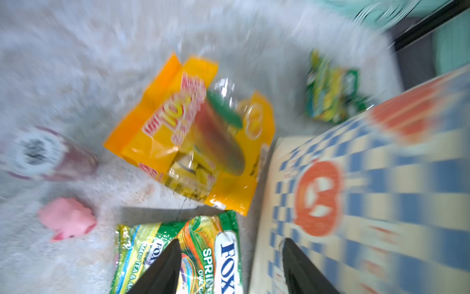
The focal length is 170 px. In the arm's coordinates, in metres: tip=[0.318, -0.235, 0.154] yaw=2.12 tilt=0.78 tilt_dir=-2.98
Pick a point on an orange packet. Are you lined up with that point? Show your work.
Orange packet: pixel (193, 142)
Going straight down, the gripper lands at: (195, 219)
Error right in the picture ≈ -0.015 m
Error up in the picture ≈ 0.076 m
Picture right, in the arm's axes = (cos(yaw), sin(yaw)) = (cos(2.12), sin(2.12)) = (-0.522, 0.853)
Picture up, in the arm's axes = (-sin(yaw), cos(yaw)) = (-0.853, -0.522)
Move = error right × picture right + error up × picture up = -0.015 × (-0.522, 0.853) + 0.076 × (-0.853, -0.522) = (-0.057, -0.052) m
Target = tip + move = (0.318, -0.235) + (-0.057, -0.052) = (0.261, -0.287) m
Length of the move = √((-0.057)² + (-0.052)²) = 0.077 m
Lined up (within 0.02 m)? 0.077 ≥ 0.02, so no
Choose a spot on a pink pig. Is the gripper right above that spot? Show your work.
Pink pig: pixel (67, 218)
Going straight down, the gripper lands at: (195, 219)
Error right in the picture ≈ -0.123 m
Error up in the picture ≈ 0.007 m
Picture right, in the arm's axes = (cos(yaw), sin(yaw)) = (cos(2.12), sin(2.12)) = (-0.522, 0.853)
Picture up, in the arm's axes = (-sin(yaw), cos(yaw)) = (-0.853, -0.522)
Move = error right × picture right + error up × picture up = -0.123 × (-0.522, 0.853) + 0.007 × (-0.853, -0.522) = (0.058, -0.109) m
Target = tip + move = (0.318, -0.235) + (0.058, -0.109) = (0.376, -0.344) m
Length of the move = √(0.058² + (-0.109)²) = 0.123 m
Lined up (within 0.02 m)? 0.123 ≥ 0.02, so no
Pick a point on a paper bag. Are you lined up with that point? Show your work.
Paper bag: pixel (381, 178)
Going straight down, the gripper lands at: (195, 219)
Error right in the picture ≈ 0.062 m
Error up in the picture ≈ 0.034 m
Picture right, in the arm's axes = (cos(yaw), sin(yaw)) = (cos(2.12), sin(2.12)) = (-0.522, 0.853)
Picture up, in the arm's axes = (-sin(yaw), cos(yaw)) = (-0.853, -0.522)
Move = error right × picture right + error up × picture up = 0.062 × (-0.522, 0.853) + 0.034 × (-0.853, -0.522) = (-0.061, 0.035) m
Target = tip + move = (0.318, -0.235) + (-0.061, 0.035) = (0.257, -0.200) m
Length of the move = √((-0.061)² + 0.035²) = 0.070 m
Lined up (within 0.02 m)? 0.070 ≥ 0.02, so no
